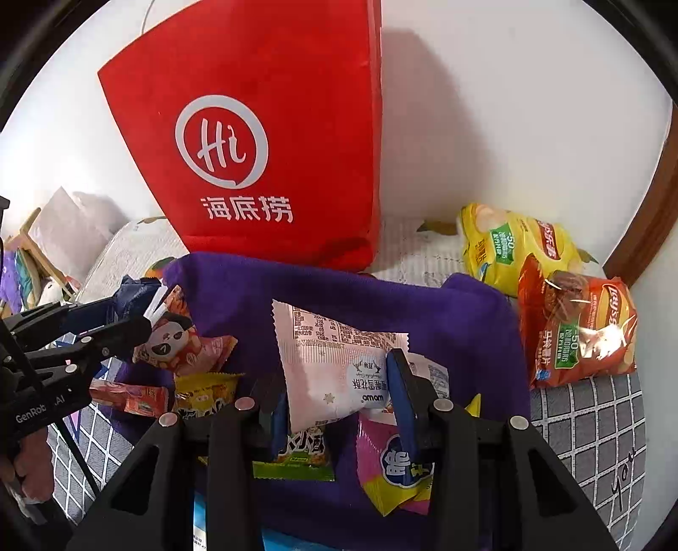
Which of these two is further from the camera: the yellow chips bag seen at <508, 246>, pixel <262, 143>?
I'd go with the yellow chips bag seen at <508, 246>.
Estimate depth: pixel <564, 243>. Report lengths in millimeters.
I'd estimate 219 mm.
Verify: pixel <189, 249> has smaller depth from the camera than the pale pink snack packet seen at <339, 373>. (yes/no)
no
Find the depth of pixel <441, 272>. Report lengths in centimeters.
I'd say 26.9 cm.
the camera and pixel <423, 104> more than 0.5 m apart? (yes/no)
no
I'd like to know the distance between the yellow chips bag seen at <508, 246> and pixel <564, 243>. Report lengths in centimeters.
About 9.6 cm apart.
